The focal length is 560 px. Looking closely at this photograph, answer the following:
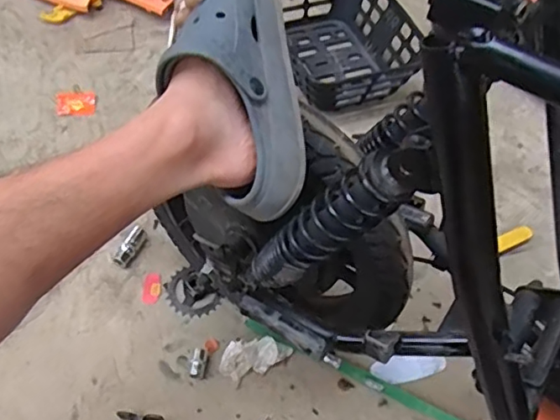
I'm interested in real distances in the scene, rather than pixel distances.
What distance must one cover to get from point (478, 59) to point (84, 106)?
90.8 cm

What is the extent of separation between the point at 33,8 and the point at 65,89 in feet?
0.816

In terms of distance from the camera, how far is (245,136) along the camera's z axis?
50.0cm

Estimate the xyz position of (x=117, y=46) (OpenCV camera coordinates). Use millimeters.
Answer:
(-339, -341, 1157)

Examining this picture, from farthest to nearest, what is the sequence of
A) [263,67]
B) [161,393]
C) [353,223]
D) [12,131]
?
[12,131], [161,393], [263,67], [353,223]

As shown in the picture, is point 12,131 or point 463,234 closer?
point 463,234

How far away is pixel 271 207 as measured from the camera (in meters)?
0.502

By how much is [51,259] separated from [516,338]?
447 mm

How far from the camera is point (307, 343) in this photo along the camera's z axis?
0.570 metres

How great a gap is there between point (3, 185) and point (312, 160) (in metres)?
0.273

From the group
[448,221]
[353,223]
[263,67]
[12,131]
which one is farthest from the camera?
[12,131]

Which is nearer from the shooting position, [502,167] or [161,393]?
[161,393]

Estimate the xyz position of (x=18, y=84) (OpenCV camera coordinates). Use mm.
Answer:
(-511, -245, 1071)

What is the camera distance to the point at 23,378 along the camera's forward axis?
772 millimetres

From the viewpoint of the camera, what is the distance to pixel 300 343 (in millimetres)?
571

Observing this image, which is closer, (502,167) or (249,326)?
(249,326)

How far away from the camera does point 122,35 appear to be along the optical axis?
3.842ft

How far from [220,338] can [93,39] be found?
28.14 inches

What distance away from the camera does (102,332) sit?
0.813 metres

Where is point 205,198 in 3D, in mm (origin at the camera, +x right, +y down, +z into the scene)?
(-92, -14, 688)

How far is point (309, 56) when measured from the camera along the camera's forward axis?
1.189 m

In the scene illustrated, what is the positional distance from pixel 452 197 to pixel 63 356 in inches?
25.02

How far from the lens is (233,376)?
794mm
